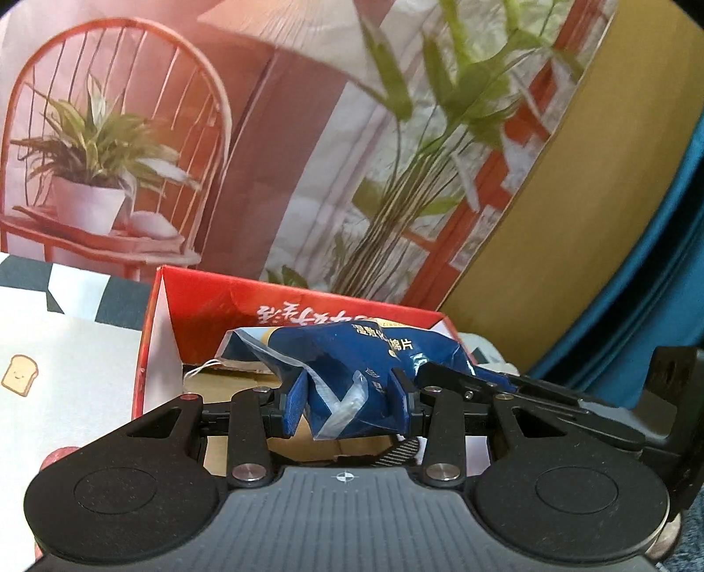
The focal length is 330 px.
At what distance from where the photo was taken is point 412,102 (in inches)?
15.95

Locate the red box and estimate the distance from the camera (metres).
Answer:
(282, 317), 0.288 metres

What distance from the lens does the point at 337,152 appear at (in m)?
0.436

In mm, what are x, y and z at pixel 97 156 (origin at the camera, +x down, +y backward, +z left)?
(-197, -332, 351)

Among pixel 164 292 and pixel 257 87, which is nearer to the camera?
pixel 164 292

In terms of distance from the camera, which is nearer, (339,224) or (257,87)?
(257,87)

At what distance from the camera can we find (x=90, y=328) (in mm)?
275

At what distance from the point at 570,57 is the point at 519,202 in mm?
314

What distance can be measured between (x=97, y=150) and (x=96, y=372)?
0.308 meters

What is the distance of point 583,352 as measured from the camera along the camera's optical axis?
23.29 inches

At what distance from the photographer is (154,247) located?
458 millimetres

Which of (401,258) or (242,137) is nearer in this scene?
(242,137)

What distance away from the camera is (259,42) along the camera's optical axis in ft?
1.004

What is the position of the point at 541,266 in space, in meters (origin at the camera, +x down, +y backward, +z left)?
(-0.062, -0.590, -0.394)

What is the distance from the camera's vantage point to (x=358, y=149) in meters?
0.441

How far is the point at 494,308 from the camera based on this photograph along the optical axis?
2.167 feet

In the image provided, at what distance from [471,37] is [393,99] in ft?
0.537

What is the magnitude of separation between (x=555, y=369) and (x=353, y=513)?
0.762m
